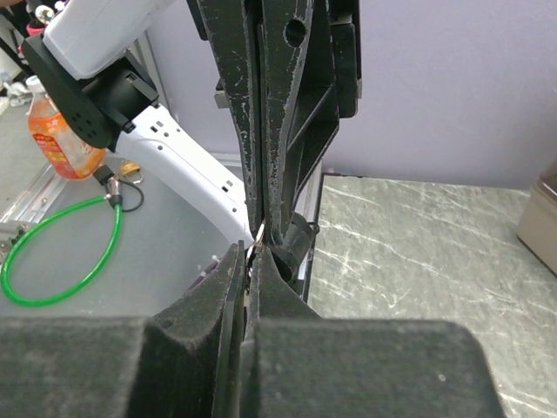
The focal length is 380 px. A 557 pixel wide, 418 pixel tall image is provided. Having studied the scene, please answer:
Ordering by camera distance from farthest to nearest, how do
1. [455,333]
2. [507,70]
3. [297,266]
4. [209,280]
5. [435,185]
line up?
[435,185] → [507,70] → [297,266] → [209,280] → [455,333]

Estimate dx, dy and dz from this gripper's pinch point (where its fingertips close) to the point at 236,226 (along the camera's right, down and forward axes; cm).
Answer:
(-3.8, 0.3, 28.9)

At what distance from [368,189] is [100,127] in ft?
1.549

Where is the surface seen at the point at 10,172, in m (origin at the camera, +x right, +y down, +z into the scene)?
(-1.480, -0.199, 2.009)

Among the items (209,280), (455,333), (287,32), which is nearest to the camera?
(455,333)

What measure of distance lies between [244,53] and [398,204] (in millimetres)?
574

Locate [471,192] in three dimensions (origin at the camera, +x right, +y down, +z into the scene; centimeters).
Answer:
(34.2, -3.0, 68.1)

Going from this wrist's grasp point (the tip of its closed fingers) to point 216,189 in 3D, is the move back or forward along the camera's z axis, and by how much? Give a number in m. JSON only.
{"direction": "forward", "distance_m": 0.278}

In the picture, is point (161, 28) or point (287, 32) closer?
point (287, 32)

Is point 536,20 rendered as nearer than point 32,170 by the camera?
Yes

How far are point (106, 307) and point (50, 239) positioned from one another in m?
0.200

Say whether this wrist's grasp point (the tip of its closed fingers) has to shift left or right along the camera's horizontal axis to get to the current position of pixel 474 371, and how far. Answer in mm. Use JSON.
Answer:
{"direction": "right", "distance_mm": 27}

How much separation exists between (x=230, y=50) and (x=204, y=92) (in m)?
0.566

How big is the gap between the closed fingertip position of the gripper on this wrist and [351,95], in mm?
95

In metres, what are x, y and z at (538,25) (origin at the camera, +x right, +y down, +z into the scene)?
(0.350, -0.247, 0.515)

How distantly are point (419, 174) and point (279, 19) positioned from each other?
2.146ft

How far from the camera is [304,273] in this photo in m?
0.579

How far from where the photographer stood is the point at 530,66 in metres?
0.556

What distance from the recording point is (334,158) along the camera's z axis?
74.1cm

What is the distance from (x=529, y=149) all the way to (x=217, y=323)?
0.739 meters

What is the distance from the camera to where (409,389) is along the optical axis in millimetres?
30

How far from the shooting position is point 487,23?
522 mm

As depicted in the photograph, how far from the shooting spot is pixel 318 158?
186 millimetres

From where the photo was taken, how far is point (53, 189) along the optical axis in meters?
0.742

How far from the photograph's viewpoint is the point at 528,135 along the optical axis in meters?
0.636

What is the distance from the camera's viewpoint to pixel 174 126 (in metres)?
0.433

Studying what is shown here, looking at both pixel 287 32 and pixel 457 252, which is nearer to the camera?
pixel 287 32
